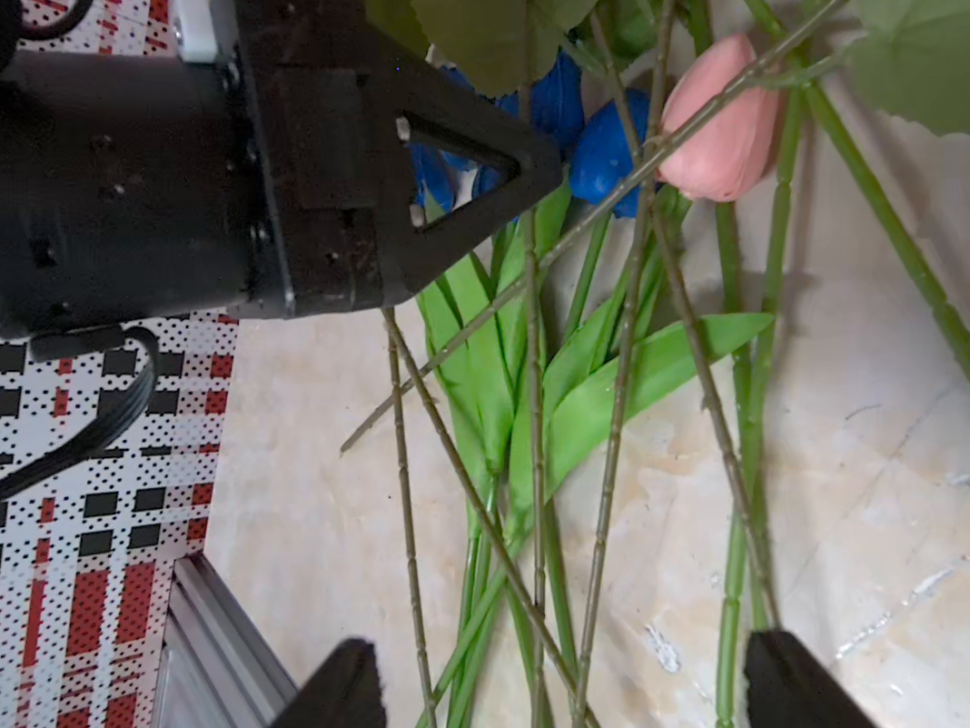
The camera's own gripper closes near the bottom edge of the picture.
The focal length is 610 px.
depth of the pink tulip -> 18.0 cm
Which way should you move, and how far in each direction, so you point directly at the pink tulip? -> 4.6 cm to the right; 4.9 cm up
